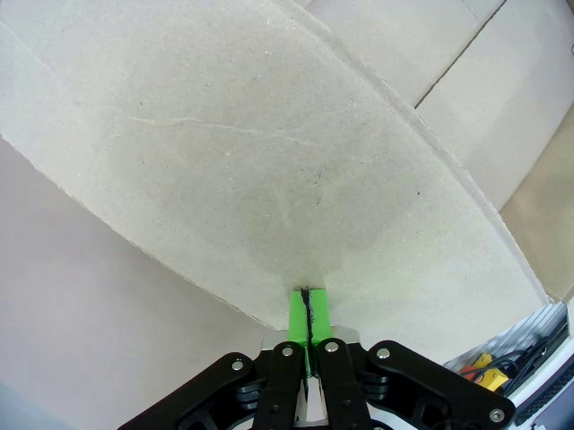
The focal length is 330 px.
Is the camera closer to point [70, 362] than to point [406, 112]? (Y/N) Answer: N
How far is point [361, 173] from where the picture was taken? No need to be exact. Answer: 11 centimetres
How much distance separates the camera from point [67, 310]? No need to be exact. Answer: 22 centimetres
Can you tell how far point [164, 267] is from the camera? No need to be exact. Answer: 22 centimetres
What is the distance between the camera and point [102, 84]? No need to be exact. Answer: 9 centimetres
